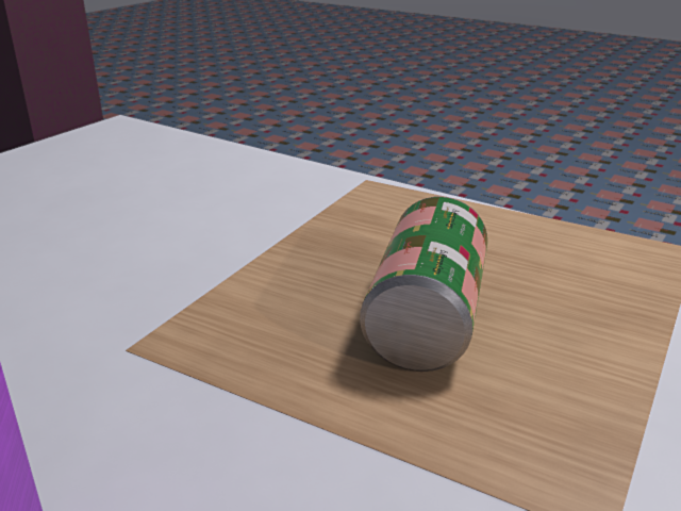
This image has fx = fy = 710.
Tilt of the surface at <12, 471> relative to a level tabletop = 90 deg
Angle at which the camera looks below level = 28 deg
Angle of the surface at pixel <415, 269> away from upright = 85 deg
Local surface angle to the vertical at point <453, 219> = 71 deg
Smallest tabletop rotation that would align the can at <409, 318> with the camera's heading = 15 deg
